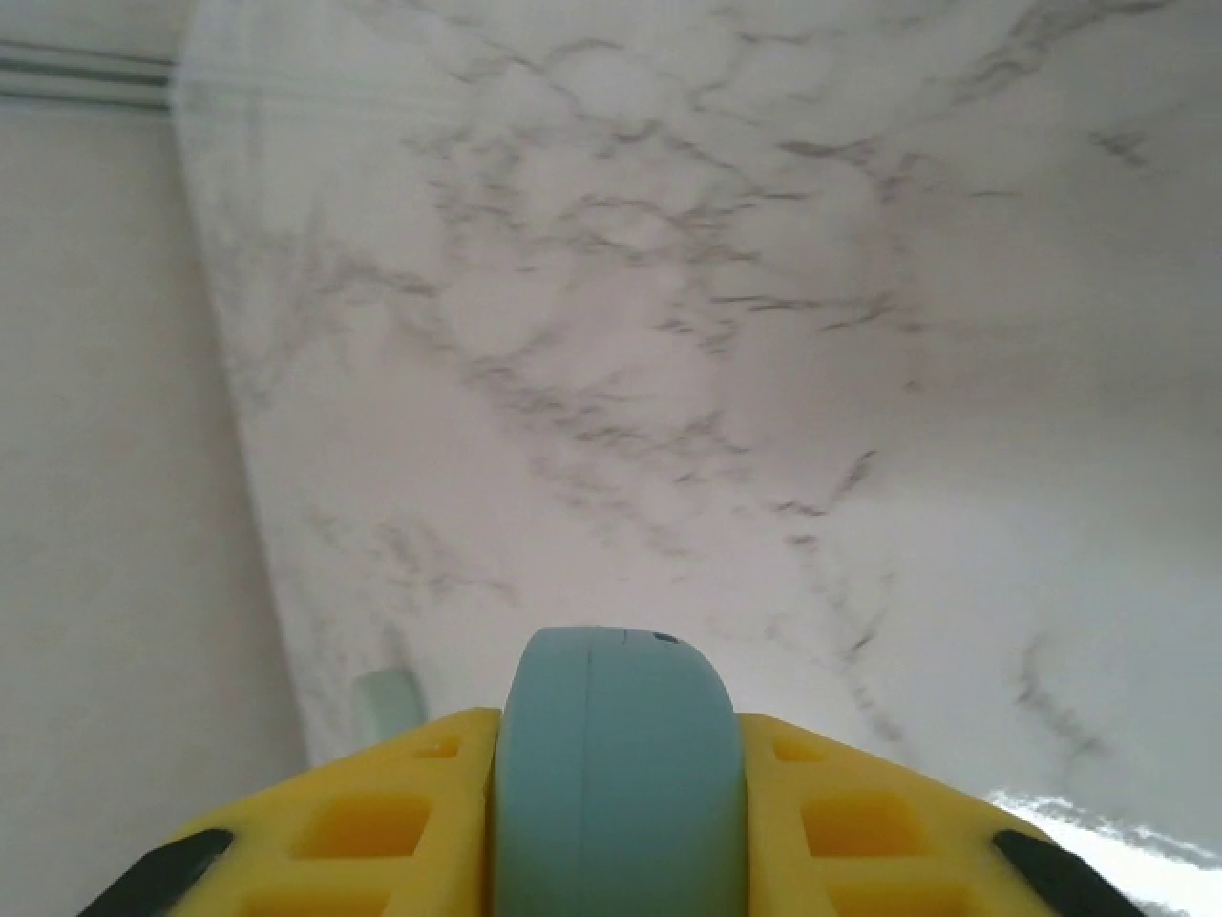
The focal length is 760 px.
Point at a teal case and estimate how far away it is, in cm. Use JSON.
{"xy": [615, 717], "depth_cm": 7.6}
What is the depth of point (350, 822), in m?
0.071
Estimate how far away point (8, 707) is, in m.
0.547
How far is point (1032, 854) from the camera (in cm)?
6.0
